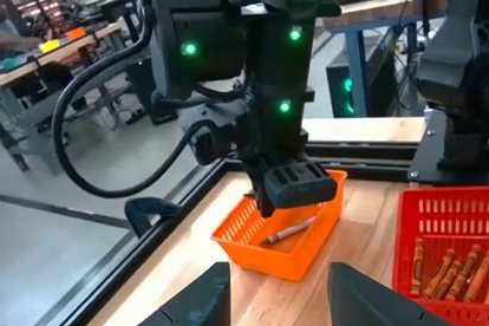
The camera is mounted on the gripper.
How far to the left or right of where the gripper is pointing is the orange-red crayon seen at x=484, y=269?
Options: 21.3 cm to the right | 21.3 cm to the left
21.3 cm to the right
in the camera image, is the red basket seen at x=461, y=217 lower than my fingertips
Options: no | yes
no
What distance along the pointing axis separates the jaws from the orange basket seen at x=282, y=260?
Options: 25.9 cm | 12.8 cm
25.9 cm
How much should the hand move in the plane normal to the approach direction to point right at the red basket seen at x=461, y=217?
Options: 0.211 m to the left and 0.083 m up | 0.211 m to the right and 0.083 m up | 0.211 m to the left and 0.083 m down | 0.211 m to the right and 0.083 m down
0.211 m to the right and 0.083 m down
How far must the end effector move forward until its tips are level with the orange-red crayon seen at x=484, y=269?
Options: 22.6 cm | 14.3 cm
22.6 cm
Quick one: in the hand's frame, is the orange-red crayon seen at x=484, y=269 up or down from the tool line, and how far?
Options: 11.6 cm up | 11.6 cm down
11.6 cm down
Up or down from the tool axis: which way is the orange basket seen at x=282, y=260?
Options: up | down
down
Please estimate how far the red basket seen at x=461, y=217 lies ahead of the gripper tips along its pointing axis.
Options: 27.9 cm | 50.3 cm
27.9 cm
